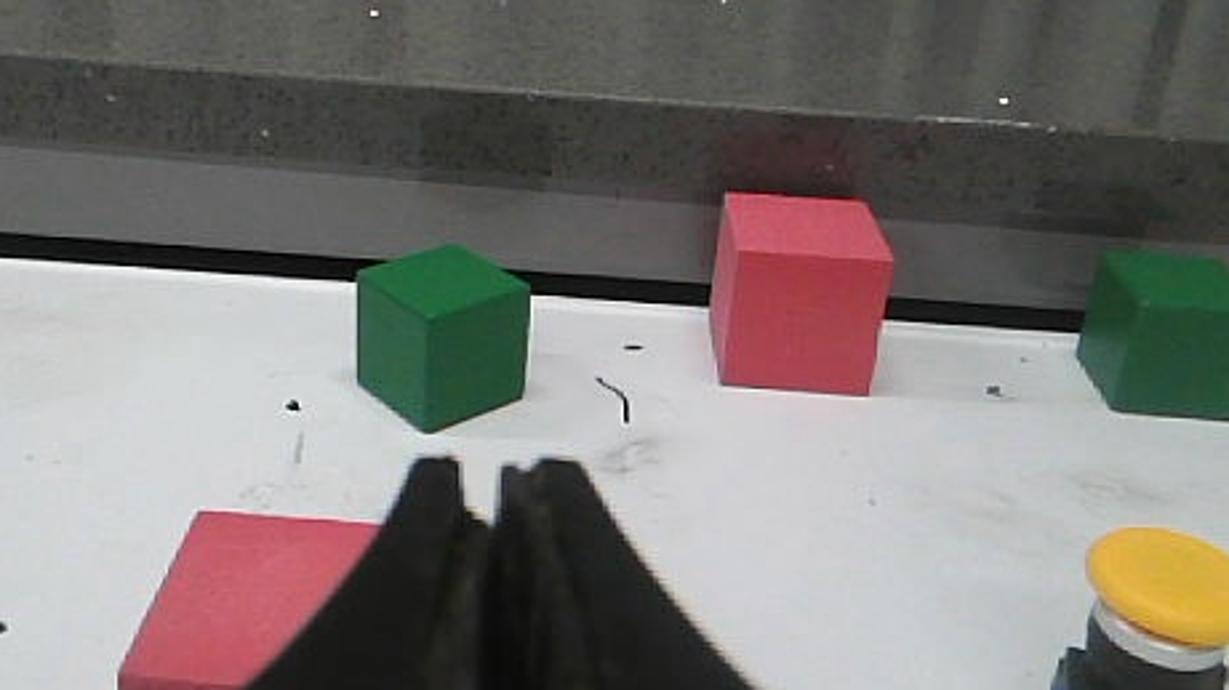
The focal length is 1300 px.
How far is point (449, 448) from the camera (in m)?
0.467
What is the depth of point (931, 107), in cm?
55.9
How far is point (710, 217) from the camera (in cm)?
57.0
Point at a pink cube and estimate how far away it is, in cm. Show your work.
Pixel: (803, 275)
Edge pixels: (793, 387), (808, 198)
Apparent span = √((808 − 793)² + (387 − 198)²) = 190 px
Physical span ≈ 7.9 cm
Distance = focal length × physical span / apparent span = 1300 × 7.9 / 190 = 54.1 cm
